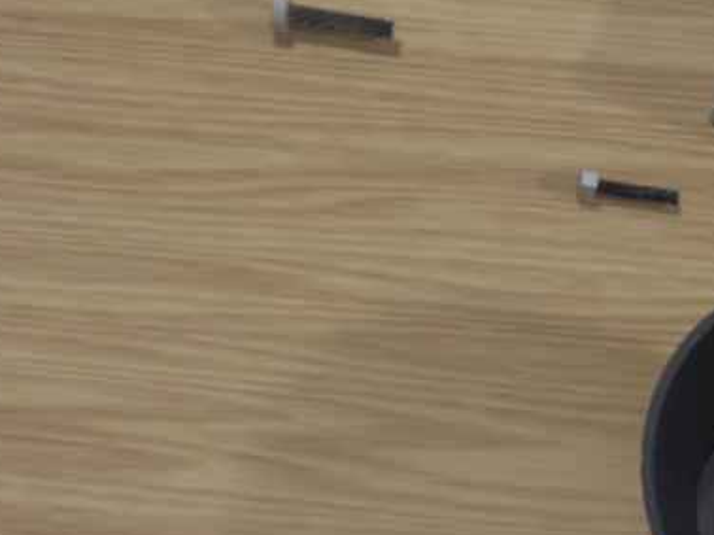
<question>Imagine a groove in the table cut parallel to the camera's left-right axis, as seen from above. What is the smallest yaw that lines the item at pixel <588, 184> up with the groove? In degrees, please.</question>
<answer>approx. 10°</answer>
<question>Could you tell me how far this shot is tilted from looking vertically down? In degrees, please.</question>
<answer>approx. 19°</answer>
